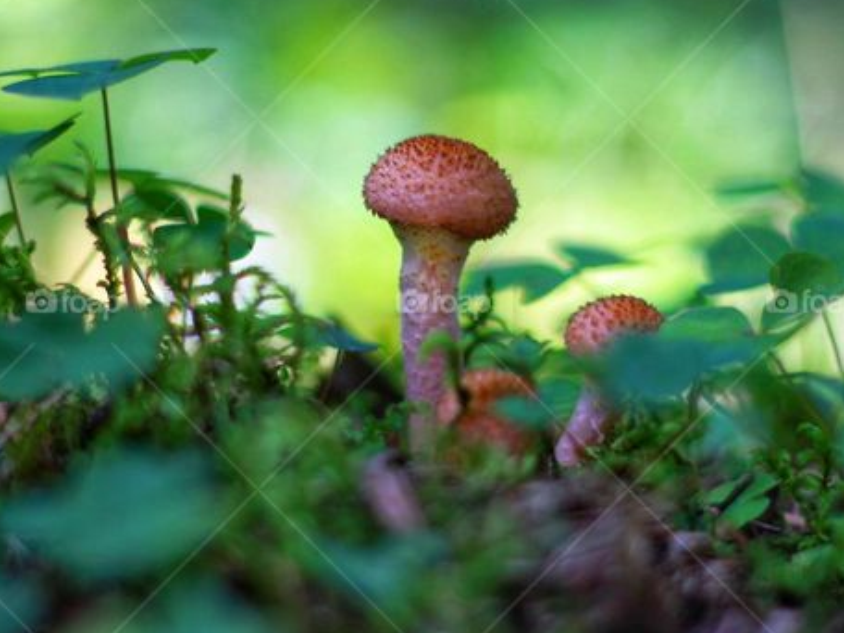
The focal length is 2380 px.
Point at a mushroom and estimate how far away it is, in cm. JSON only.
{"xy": [435, 245], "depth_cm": 40.2}
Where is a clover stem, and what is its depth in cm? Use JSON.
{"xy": [119, 204], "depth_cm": 37.5}
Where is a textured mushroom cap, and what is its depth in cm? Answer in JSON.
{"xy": [441, 187], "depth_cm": 38.8}
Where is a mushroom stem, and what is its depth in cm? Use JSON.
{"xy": [428, 315], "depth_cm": 39.8}
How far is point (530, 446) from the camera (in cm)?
36.9
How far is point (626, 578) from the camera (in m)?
0.33
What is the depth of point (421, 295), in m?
0.40
